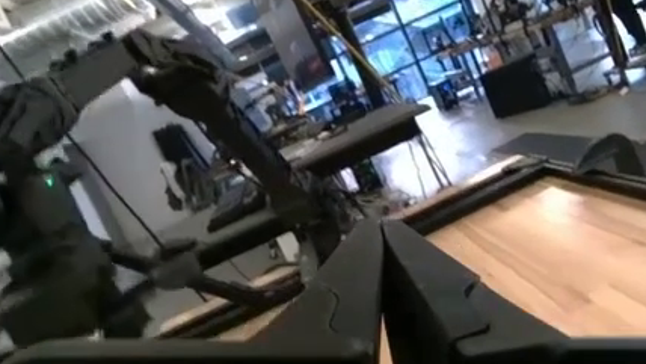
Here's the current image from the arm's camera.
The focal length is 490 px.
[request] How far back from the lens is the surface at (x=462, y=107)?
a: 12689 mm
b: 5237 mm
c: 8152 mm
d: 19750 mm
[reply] b
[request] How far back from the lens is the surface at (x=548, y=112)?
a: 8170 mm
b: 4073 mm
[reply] b
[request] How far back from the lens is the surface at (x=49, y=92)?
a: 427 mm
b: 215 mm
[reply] a
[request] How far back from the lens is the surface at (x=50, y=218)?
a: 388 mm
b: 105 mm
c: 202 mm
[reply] a
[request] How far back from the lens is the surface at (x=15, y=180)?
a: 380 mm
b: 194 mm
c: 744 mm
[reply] a
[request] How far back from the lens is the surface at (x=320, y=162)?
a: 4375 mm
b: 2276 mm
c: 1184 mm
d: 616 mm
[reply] c
